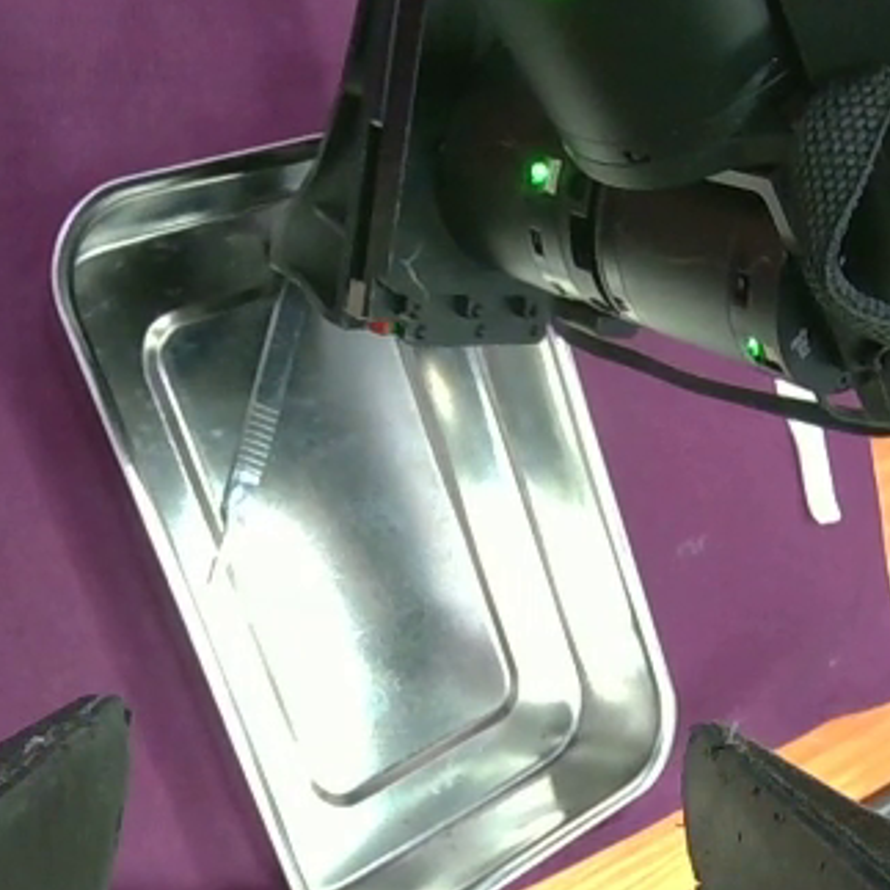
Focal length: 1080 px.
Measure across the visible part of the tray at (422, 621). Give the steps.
True size ≈ 24.3 cm
Opposite edges: (243, 156), (529, 867)
Apparent size = √((529 − 243)² + (867 − 156)²) = 766 px
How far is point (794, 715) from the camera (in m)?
0.479
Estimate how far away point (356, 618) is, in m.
0.374
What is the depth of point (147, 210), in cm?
31.6
